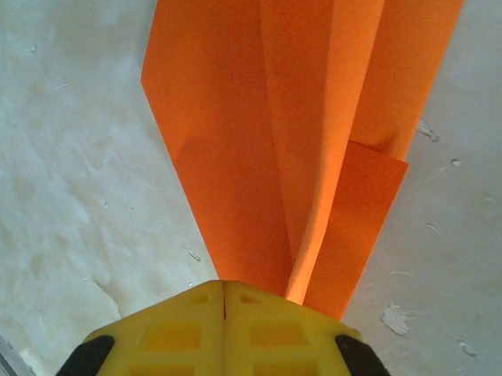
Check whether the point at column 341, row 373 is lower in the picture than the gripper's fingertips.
Yes
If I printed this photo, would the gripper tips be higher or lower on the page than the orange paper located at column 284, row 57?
Lower
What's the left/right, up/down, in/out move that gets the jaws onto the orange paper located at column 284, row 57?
Right by 1.9 centimeters, up by 5.7 centimeters, forward by 4.2 centimeters
